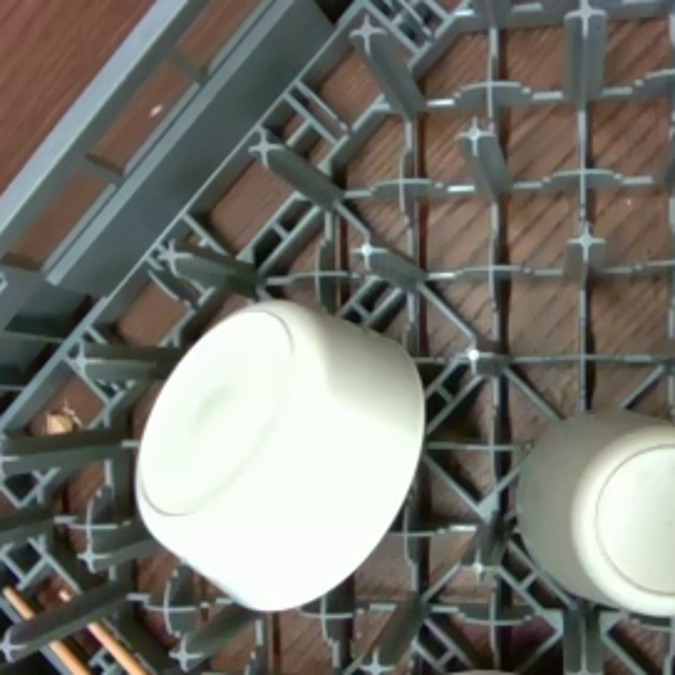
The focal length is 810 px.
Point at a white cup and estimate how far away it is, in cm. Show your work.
Pixel: (281, 438)
Endpoints: (214, 582), (343, 324)
Size in pixels = sqrt((343 - 214)^2 + (582 - 324)^2) = 288 px
Physical size: about 10.1 cm
Distance = focal length * physical size / size in pixels = 810 * 10.1 / 288 = 28.4 cm
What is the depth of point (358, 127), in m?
0.354
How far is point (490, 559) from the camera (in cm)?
35.2
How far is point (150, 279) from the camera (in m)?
0.386
